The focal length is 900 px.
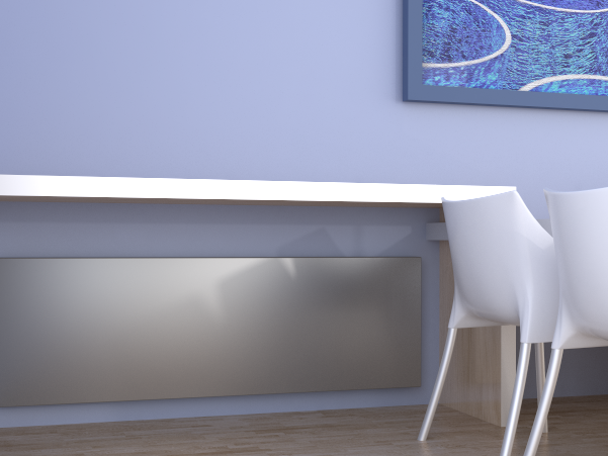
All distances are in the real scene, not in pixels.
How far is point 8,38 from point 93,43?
29cm

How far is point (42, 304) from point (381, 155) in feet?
4.60

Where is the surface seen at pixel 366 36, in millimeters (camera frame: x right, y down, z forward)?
(243, -744, 3506)

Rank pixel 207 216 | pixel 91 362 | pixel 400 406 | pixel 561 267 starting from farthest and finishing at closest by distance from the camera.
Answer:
pixel 400 406 > pixel 207 216 > pixel 91 362 > pixel 561 267

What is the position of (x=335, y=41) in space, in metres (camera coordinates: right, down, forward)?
(0.12, -0.72, 3.46)

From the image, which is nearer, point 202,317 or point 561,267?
point 561,267

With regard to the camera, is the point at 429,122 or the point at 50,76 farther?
the point at 429,122

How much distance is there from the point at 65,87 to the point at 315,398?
1475mm

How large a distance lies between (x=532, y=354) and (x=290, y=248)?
1.14m

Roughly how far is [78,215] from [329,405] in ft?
3.90

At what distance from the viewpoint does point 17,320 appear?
118 inches

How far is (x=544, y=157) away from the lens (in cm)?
376

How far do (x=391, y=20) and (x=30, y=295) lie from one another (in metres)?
1.72

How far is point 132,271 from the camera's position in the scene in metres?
3.12

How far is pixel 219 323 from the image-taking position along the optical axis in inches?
127

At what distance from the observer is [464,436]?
300 centimetres

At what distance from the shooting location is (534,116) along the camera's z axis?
3747 mm

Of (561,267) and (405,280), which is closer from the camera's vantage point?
(561,267)

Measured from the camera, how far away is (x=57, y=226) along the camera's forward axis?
312 cm

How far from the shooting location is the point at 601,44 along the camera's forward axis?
3.77 meters

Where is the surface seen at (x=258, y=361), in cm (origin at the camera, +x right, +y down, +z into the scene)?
(-17, 49, 327)

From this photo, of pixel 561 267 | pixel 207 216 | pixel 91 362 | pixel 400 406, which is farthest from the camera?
pixel 400 406

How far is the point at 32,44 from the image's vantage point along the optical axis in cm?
310
